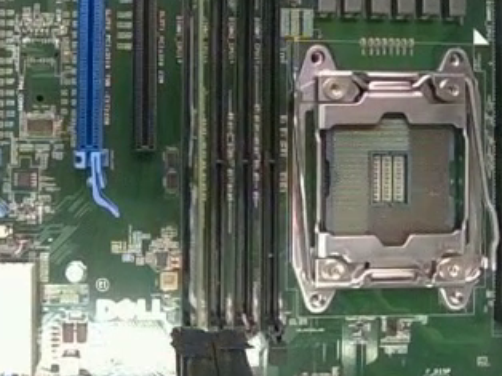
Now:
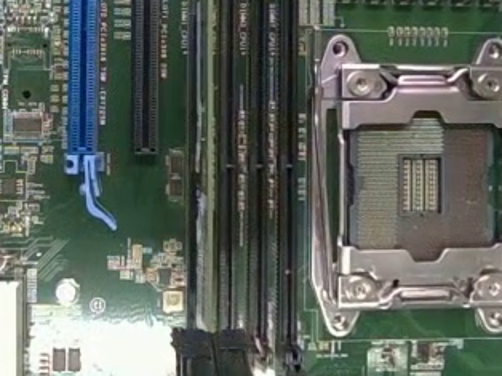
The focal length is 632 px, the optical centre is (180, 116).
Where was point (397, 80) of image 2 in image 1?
[367, 86]
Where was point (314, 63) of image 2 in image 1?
[293, 70]
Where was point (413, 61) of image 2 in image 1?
[382, 69]
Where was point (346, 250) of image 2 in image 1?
[322, 236]
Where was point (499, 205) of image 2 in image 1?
[459, 196]
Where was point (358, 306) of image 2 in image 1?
[334, 285]
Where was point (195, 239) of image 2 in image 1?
[189, 226]
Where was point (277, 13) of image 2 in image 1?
[261, 26]
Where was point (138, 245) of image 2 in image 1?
[138, 231]
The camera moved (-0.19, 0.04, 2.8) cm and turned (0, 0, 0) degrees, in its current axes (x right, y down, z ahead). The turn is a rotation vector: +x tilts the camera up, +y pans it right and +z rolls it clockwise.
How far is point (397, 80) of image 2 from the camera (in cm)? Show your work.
Match in image 1: (367, 86)
Lens distortion: small
With the camera's turn undone = (367, 86) rotated by (0, 0, 0) degrees = (367, 86)
Parallax in x = 367 - 397 = -30 px
Pixels from centre = 367 - 180 = 187 px
Depth = (focal length × move right - pixels from centre × move ahead) / parallax = (632 × (-0.19) - 187 × 2.8) / (-30) = (-120.08 - 523.6) / (-30) = -643.68 / (-30) = 21.5 cm
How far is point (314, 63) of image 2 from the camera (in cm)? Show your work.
Match in image 1: (293, 70)
Lens distortion: small
With the camera's turn undone = (293, 70) rotated by (0, 0, 0) degrees = (293, 70)
Parallax in x = 293 - 314 = -21 px
Pixels from centre = 293 - 180 = 113 px
Depth = (focal length × move right - pixels from centre × move ahead) / parallax = (632 × (-0.19) - 113 × 2.8) / (-21) = (-120.08 - 316.4) / (-21) = -436.48 / (-21) = 20.8 cm
